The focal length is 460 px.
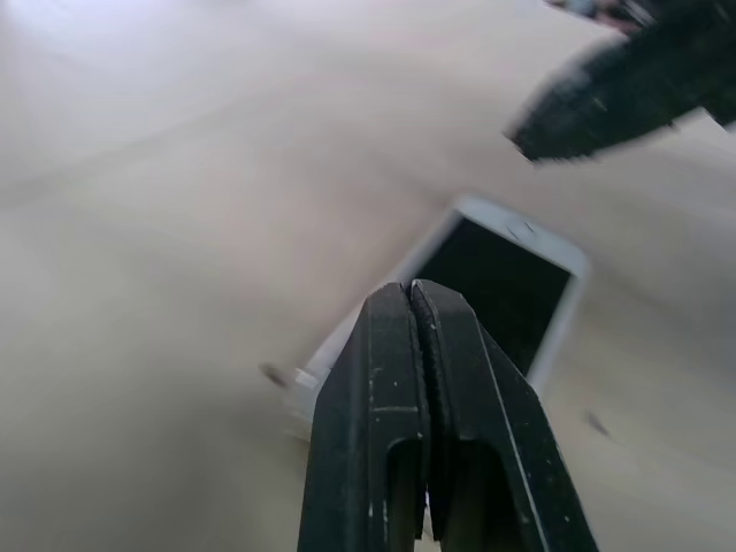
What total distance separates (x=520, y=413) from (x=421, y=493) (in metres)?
0.017

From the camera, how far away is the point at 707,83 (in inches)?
5.62

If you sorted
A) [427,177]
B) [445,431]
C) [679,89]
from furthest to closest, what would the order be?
[427,177]
[679,89]
[445,431]

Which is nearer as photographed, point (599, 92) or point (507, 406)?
point (507, 406)

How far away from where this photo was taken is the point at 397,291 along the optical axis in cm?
8.3

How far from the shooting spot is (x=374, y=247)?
0.567 ft

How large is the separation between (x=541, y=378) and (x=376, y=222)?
0.282 ft

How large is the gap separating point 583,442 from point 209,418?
0.105m

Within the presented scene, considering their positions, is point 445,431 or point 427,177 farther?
point 427,177

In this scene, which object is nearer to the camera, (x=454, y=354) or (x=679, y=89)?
(x=454, y=354)

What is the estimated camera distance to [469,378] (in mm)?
64

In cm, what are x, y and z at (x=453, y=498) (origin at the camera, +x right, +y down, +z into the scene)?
(1.1, 3.0, 6.0)

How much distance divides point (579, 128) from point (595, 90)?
0.043 feet

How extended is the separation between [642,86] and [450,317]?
5.08 inches

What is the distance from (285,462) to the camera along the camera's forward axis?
106 mm

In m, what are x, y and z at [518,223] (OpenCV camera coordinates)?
(0.063, -0.023, 0.191)

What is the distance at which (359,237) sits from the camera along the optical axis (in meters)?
0.176

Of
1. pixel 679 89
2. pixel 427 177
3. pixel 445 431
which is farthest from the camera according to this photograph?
pixel 427 177

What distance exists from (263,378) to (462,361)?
0.073 m

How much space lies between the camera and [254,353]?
129 mm

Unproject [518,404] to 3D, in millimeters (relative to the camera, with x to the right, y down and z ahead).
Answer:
(21, 18, 62)

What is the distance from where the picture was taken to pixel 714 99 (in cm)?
14.5

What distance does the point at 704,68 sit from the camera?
0.141 meters
